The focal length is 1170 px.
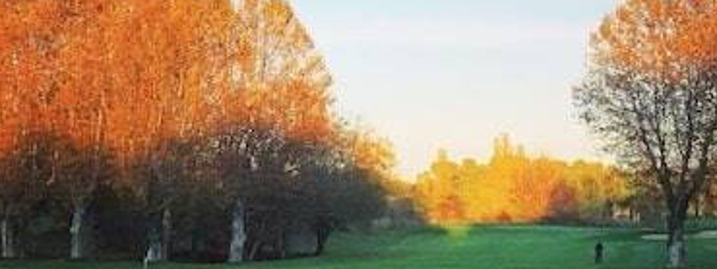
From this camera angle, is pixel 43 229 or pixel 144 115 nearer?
pixel 144 115

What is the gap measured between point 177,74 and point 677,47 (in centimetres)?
2778

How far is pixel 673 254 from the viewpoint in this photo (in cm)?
5676

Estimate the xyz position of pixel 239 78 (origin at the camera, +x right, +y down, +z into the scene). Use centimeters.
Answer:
(-679, -324, 6822)

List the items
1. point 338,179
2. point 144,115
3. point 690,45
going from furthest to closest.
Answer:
point 338,179 > point 144,115 > point 690,45

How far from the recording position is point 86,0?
67888 mm

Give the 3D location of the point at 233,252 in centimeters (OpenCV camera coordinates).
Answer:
(-742, 708, 7139)

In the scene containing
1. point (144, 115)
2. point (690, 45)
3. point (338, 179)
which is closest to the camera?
point (690, 45)

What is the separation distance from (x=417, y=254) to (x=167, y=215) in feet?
62.8

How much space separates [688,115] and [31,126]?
35.3 m

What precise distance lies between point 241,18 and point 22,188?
1517cm

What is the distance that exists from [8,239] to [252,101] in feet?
50.9

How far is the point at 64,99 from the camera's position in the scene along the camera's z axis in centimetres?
6514

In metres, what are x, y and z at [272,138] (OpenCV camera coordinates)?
(-4.95, 0.22, 68.85)

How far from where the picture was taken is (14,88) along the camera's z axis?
218ft

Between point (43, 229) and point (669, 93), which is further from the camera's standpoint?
point (43, 229)

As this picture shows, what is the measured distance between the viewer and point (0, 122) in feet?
217

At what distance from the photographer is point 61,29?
67278mm

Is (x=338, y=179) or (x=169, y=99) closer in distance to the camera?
(x=169, y=99)

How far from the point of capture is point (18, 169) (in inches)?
2543

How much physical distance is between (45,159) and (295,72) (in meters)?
14.7

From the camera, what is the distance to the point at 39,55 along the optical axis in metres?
66.8

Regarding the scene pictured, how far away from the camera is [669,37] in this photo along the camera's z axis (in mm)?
56215
